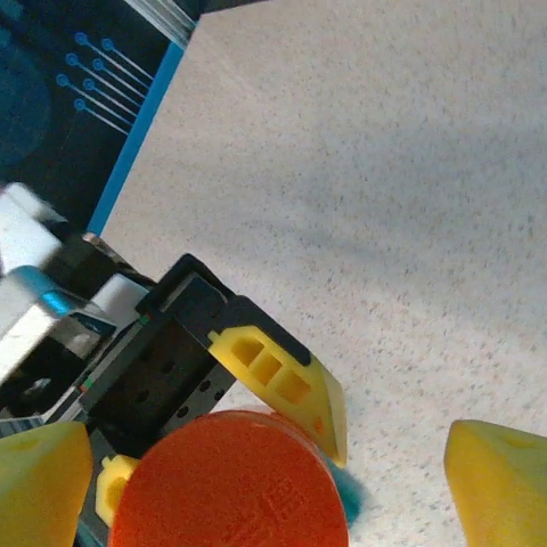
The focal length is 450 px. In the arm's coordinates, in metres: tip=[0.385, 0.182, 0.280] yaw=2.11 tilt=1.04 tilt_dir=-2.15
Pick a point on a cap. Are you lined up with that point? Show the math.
Cap: at (226, 490)
Going straight down, the gripper lands at: (268, 443)
Error right in the image ≈ -0.009 m
Error up in the image ≈ -0.009 m
Image right, in the arm's axes = (cos(yaw), sin(yaw)) = (cos(2.11), sin(2.11)) = (-0.513, 0.858)
Image up, in the arm's axes = (-sin(yaw), cos(yaw)) = (-0.858, -0.513)
Move = error right × image right + error up × image up = -0.009 × (-0.513, 0.858) + (-0.009) × (-0.858, -0.513) = (0.012, -0.003) m
Goal = tip + move = (0.385, 0.182) + (0.012, -0.003) = (0.397, 0.179) m
Distance to move = √(0.012² + (-0.003)²) = 0.012 m
Lined up (within 0.02 m)? 0.012 < 0.02, so yes
